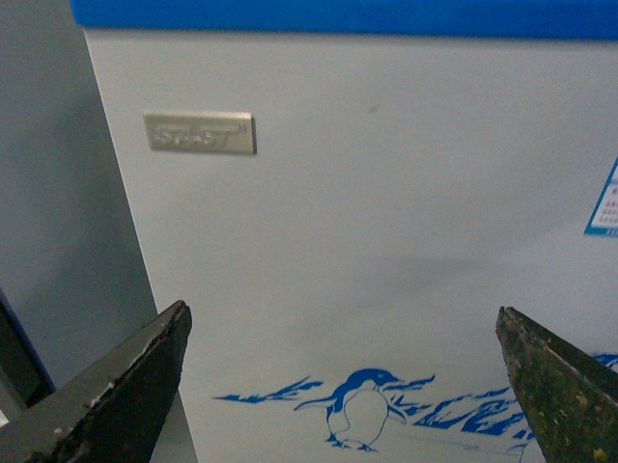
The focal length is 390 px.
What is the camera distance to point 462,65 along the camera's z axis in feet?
0.67

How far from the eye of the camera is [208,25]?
204 millimetres

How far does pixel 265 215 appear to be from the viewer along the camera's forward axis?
260 mm

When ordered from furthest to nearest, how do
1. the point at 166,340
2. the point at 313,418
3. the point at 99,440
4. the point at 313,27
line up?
the point at 313,418, the point at 313,27, the point at 166,340, the point at 99,440

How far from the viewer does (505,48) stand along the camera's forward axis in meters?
0.20

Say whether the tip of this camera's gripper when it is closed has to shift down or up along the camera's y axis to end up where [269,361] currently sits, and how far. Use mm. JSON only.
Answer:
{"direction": "down", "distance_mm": 87}

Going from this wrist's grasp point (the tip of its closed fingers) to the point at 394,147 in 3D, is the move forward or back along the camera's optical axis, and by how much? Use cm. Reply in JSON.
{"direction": "forward", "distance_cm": 12.8}

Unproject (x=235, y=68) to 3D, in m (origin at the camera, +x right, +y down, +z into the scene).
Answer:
(-0.042, -0.095, 0.217)

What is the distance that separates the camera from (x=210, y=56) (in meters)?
0.21

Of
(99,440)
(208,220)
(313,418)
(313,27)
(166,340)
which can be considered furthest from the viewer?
(313,418)

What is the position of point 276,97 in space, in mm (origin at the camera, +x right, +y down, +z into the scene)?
(-18, -80, 222)

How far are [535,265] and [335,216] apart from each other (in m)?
0.14

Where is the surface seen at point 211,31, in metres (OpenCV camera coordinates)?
(-0.053, -0.113, 0.210)

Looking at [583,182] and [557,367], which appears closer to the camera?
[557,367]

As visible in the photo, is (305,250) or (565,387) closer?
(565,387)

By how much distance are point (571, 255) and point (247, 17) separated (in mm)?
248

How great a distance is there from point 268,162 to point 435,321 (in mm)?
171

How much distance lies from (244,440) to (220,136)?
317 mm

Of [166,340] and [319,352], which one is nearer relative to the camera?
[166,340]

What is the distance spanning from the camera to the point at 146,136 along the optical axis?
0.24m

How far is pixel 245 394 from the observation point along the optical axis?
1.180ft

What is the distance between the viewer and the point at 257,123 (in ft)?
0.76

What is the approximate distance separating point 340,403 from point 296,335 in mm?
90

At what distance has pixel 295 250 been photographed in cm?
27.2

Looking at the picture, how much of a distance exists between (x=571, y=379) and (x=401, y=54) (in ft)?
0.60

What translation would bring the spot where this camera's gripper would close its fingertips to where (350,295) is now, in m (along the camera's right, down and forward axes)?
(0.022, 0.022, 0.186)

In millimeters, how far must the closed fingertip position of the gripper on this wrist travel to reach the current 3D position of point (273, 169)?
158
